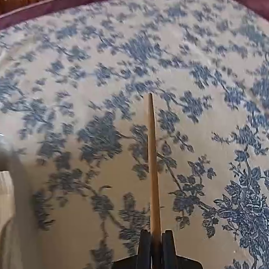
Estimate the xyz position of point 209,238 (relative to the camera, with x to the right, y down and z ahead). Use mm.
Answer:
(62, 85, 200)

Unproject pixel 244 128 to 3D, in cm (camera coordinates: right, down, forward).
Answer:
(12.5, -0.9, 28.3)

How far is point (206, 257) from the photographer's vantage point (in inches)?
7.43

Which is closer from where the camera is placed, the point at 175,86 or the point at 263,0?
the point at 175,86

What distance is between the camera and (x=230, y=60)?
38.6 centimetres

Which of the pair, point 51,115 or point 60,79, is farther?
point 60,79

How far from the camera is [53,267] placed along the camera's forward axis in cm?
19.0

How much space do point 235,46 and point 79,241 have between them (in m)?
0.396

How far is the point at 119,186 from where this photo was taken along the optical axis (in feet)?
0.789

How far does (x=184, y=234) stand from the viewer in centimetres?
20.4

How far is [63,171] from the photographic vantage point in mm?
257

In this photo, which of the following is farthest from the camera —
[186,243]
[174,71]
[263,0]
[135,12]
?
[263,0]

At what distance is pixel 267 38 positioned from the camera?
0.447 meters

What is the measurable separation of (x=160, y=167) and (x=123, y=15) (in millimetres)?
402

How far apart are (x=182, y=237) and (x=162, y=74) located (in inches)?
9.13

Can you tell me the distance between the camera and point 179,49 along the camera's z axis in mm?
408

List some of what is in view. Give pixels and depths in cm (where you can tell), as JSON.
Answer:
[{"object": "blue-flowered white cloth", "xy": [242, 147], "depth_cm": 26.4}, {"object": "wooden chopstick", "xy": [154, 173]}]

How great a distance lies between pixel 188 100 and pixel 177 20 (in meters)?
0.264
